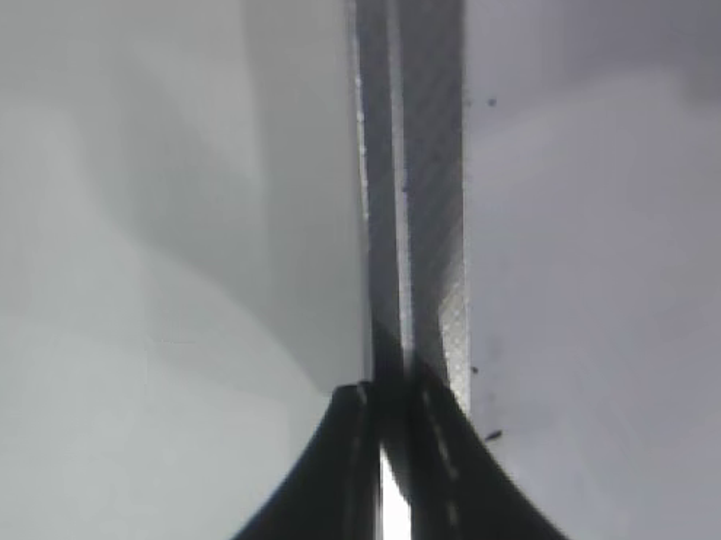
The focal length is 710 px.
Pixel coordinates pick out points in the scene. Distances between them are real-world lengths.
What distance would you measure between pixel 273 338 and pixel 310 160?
0.033m

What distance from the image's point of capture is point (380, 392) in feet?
0.366

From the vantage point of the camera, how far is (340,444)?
0.096 meters

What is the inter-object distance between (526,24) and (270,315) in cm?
6.4

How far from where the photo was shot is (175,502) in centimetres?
13.9

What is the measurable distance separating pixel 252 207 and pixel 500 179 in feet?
0.135

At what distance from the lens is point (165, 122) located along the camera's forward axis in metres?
0.117

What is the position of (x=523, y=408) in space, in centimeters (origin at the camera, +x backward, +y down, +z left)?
(-12.2, 2.4, -2.8)

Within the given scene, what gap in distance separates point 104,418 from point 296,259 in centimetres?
4.8

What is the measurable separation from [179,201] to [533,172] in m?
0.058

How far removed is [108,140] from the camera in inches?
4.67

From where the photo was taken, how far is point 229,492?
0.453 ft

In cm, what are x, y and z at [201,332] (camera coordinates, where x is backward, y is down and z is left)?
(-12.8, 1.1, 2.8)

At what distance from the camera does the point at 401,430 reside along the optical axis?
0.104m

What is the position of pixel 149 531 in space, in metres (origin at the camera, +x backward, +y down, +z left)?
(-0.141, 0.050, 0.041)

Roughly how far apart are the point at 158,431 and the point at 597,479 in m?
0.080

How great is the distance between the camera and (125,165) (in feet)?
0.393

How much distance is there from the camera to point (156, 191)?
0.121 metres
